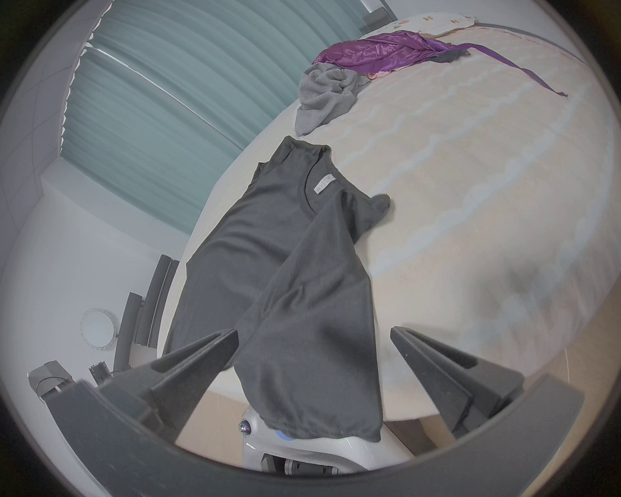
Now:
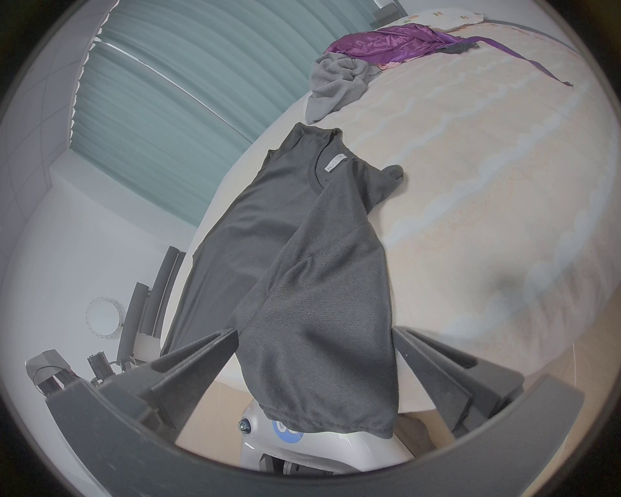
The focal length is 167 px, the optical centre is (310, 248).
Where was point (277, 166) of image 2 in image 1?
[268, 181]
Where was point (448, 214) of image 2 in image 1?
[431, 246]
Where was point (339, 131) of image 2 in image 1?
[327, 148]
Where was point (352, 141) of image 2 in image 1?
[340, 161]
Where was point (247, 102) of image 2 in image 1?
[238, 109]
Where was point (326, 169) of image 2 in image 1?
[315, 190]
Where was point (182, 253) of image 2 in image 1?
[175, 262]
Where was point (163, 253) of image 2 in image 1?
[155, 262]
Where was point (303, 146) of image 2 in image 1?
[293, 161]
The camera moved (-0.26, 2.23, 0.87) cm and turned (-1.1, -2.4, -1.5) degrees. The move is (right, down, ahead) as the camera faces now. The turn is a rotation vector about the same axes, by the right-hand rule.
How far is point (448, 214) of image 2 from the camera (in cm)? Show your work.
In image 1: (431, 246)
Lens distortion: too large to triangulate
Depth ~ 9.3 cm
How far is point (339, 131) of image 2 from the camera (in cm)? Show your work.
In image 1: (327, 148)
Lens distortion: too large to triangulate
Depth ~ 23.6 cm
